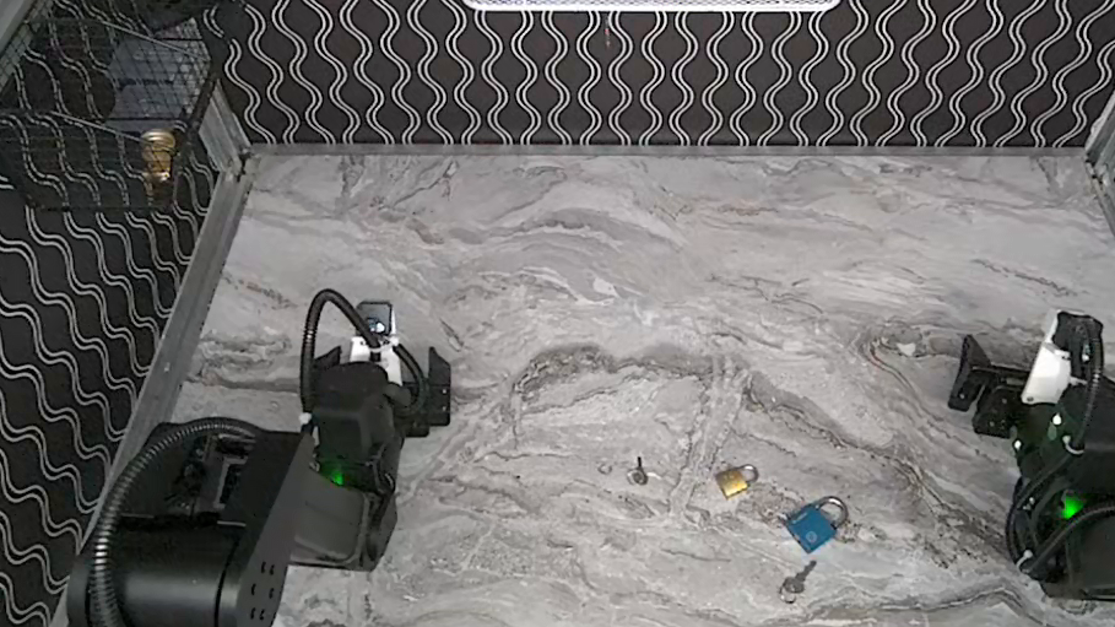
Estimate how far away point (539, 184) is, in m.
1.19
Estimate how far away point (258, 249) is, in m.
1.13
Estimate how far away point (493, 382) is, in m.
1.01
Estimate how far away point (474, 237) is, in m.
1.13
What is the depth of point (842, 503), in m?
0.91
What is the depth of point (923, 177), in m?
1.20
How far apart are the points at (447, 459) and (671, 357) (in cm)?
26.8
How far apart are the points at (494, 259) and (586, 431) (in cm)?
25.9
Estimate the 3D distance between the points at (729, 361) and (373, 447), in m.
0.42
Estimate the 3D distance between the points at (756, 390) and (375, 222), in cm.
51.5
